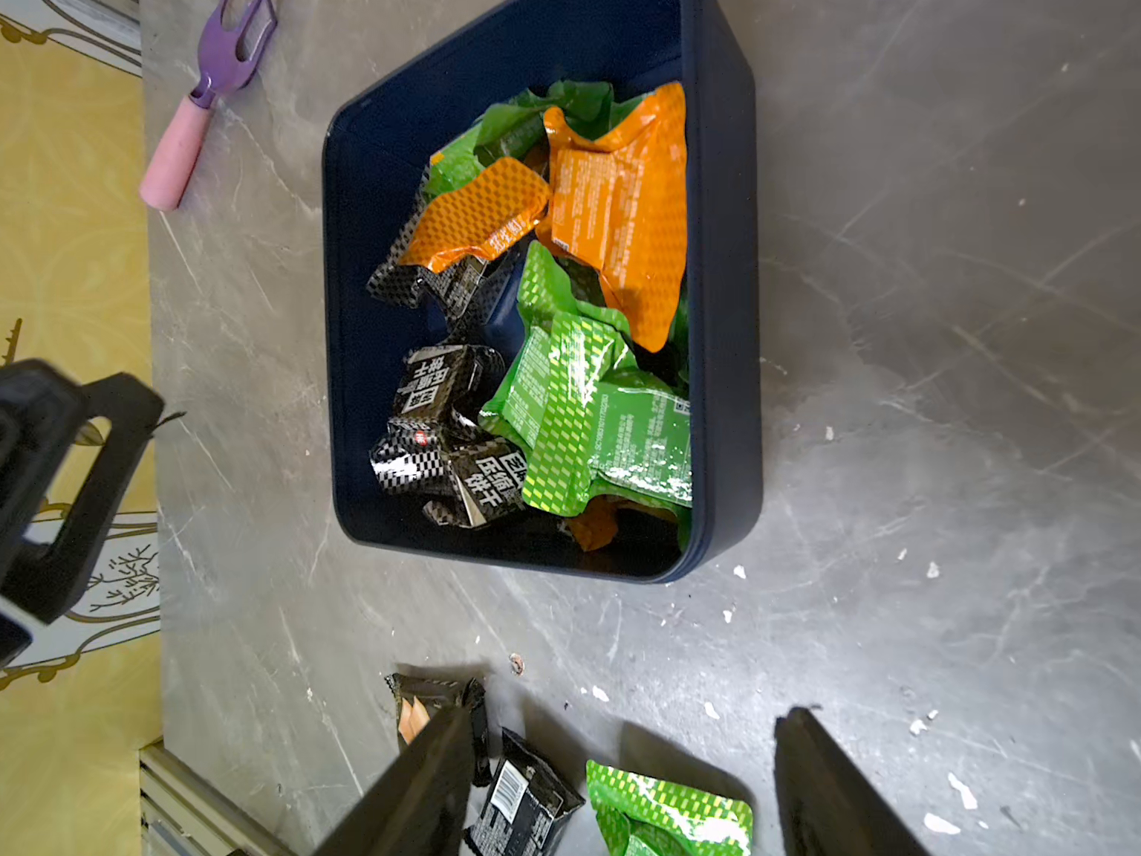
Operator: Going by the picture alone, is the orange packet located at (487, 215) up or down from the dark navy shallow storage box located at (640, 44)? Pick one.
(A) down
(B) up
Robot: A
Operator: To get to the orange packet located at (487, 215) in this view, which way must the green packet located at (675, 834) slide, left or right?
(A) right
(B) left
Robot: B
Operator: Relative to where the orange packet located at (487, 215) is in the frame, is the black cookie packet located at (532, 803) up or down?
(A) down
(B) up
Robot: A
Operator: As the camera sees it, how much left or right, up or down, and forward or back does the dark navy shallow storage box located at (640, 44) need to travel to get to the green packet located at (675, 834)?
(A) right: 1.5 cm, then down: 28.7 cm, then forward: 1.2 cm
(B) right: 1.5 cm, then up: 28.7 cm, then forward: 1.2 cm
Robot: A
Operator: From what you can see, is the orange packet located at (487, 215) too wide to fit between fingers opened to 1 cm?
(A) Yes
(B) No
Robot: A
